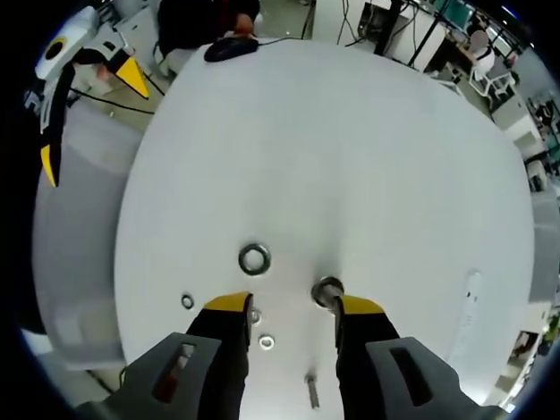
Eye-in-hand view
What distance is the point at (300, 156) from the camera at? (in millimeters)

222 mm.

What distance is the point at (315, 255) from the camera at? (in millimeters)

198 mm.

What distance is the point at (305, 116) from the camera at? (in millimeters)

234 mm.

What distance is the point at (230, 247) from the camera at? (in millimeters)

203 mm.

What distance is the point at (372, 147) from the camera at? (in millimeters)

223 mm.

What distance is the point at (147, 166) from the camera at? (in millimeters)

229 mm.

